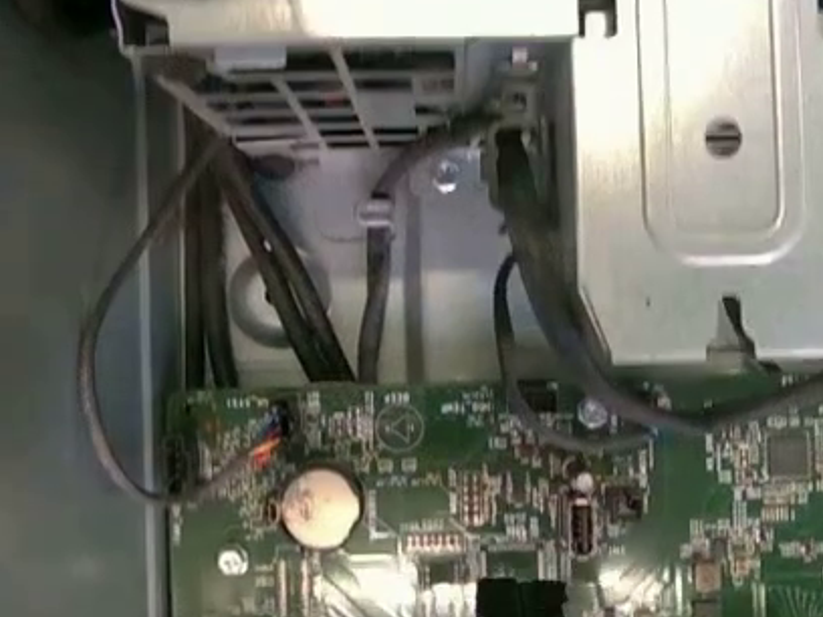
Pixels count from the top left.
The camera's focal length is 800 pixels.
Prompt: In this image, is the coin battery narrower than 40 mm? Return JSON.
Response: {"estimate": true}

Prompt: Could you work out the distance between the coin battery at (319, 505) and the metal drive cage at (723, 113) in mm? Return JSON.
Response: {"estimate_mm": 134}

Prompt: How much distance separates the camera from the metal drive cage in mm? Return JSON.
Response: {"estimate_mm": 129}

